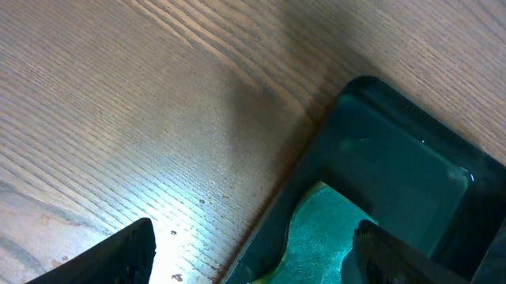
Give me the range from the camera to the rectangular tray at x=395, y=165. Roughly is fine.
10 in.
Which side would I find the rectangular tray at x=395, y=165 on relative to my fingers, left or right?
Right.
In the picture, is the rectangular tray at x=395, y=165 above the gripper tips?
Yes.
